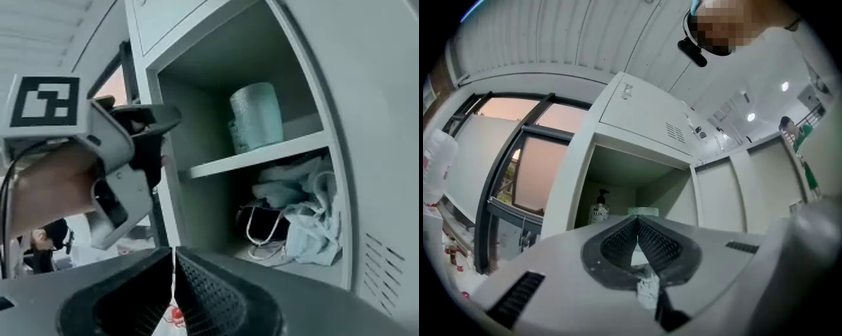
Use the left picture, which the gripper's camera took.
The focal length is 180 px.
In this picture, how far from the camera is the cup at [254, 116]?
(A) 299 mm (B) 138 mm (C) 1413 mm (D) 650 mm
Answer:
(A) 299 mm
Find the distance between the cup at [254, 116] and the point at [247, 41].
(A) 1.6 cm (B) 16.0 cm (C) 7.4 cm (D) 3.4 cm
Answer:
(B) 16.0 cm
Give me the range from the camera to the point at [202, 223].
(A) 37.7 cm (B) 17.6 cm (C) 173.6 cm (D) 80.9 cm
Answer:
(A) 37.7 cm
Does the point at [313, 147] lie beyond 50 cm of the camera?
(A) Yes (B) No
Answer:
(B) No
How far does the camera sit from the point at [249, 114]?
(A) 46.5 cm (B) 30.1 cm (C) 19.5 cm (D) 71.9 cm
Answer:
(B) 30.1 cm
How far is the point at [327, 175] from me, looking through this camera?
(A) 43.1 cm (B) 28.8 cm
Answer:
(B) 28.8 cm
